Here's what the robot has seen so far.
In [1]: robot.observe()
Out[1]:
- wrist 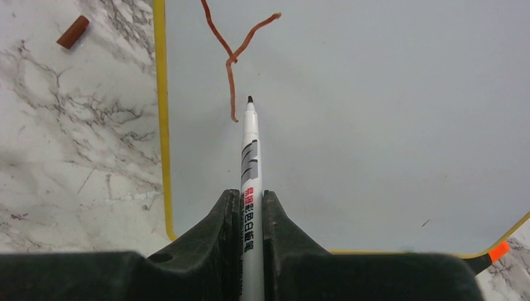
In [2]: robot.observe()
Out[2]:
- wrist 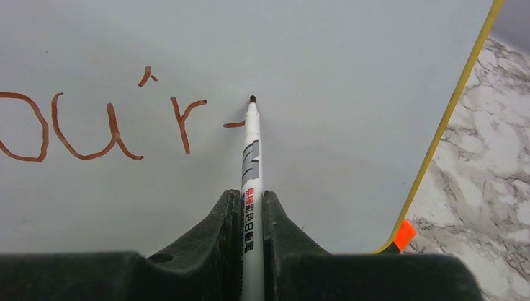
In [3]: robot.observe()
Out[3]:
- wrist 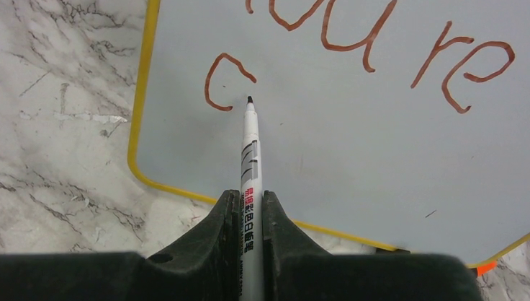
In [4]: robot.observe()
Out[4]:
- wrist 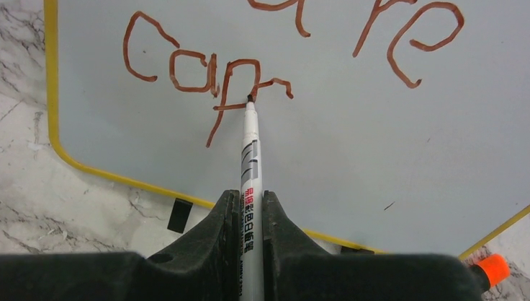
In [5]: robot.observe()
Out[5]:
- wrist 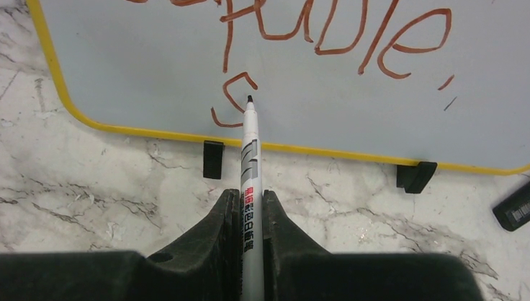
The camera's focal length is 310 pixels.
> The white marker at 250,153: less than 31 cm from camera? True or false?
true
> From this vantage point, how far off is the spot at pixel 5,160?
about 22.1 cm
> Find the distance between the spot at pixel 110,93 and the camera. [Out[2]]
about 16.6 cm
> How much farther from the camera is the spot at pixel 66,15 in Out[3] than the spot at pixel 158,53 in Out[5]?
8.9 cm
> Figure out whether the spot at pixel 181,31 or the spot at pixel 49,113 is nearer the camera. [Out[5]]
the spot at pixel 181,31
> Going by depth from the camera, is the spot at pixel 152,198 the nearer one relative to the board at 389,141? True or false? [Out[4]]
false
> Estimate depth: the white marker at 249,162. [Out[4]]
about 15.1 cm
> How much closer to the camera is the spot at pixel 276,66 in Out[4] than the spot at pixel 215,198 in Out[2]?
4.9 cm
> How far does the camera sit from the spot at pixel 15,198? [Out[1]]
about 29.8 cm
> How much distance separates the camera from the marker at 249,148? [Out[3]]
about 15.4 cm
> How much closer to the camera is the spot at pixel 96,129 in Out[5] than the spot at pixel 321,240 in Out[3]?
6.9 cm
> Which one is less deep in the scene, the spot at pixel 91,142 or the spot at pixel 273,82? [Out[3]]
the spot at pixel 273,82
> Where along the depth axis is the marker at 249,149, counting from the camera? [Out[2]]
about 15.5 cm
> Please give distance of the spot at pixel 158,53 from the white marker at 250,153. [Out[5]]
about 8.1 cm
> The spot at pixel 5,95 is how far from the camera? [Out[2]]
about 15.5 cm
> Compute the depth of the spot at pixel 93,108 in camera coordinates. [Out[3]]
about 26.0 cm
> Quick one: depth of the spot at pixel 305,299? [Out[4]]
about 3.4 cm
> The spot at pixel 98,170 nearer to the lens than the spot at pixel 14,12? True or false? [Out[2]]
false
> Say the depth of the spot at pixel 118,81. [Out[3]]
about 27.0 cm
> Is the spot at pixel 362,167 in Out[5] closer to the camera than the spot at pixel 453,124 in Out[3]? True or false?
false
